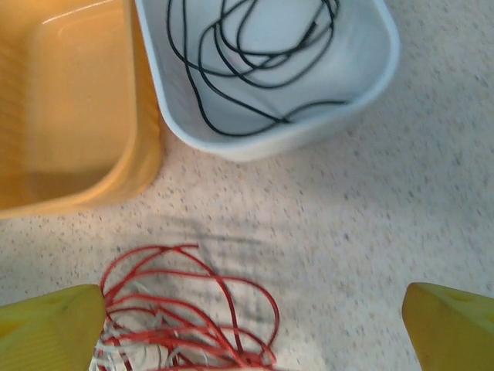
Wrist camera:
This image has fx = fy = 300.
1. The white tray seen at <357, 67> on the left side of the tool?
no
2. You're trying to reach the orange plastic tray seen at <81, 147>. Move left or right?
left
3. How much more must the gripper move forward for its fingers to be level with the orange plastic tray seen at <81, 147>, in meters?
0.203 meters
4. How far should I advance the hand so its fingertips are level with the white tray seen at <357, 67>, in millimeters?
185 millimeters
